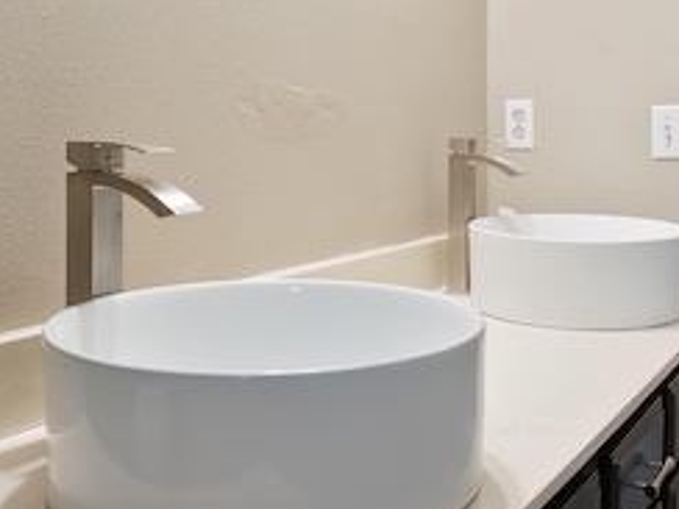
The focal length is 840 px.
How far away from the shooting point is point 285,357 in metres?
0.98

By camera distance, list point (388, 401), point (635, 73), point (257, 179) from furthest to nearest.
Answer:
1. point (635, 73)
2. point (257, 179)
3. point (388, 401)

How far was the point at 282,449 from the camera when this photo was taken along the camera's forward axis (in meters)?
0.60

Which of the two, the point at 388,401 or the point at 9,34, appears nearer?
the point at 388,401

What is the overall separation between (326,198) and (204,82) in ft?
1.03

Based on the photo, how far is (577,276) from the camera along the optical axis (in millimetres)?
1279

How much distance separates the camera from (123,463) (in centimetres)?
65

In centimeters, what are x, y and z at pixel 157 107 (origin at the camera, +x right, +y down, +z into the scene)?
(-22, -19, 107)

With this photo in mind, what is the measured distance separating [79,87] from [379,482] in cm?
59

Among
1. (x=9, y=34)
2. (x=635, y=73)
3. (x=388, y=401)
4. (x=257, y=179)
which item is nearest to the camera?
(x=388, y=401)

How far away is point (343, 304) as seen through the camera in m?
0.97

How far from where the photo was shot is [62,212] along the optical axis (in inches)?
38.3

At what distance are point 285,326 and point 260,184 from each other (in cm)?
31

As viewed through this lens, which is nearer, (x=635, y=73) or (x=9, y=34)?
(x=9, y=34)

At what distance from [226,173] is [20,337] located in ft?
1.16

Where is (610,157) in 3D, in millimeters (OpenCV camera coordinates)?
(570, -205, 1689)

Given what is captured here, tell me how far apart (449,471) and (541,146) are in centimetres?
123

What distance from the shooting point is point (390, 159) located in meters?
1.50

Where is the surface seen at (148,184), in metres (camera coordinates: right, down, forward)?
(-0.18, -0.07, 0.82)

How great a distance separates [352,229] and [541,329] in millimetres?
354

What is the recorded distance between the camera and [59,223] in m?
0.97

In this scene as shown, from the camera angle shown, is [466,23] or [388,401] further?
[466,23]

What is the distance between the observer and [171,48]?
1.08m
